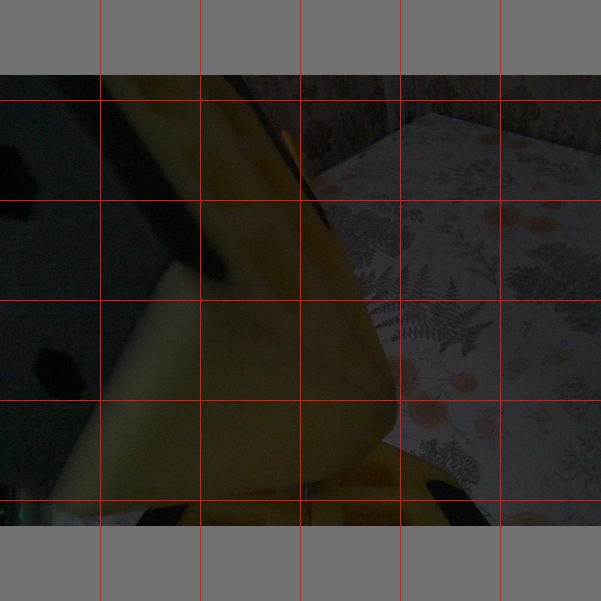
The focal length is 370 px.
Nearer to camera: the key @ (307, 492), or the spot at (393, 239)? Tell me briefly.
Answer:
The key @ (307, 492) is closer to the camera.
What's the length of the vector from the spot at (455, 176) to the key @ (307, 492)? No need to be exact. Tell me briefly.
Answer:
516 mm or so.
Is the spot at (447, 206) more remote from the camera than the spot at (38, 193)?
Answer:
yes
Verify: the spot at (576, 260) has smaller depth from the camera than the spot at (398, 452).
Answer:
no
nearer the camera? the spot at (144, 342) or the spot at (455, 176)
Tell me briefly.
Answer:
The spot at (144, 342) is closer.
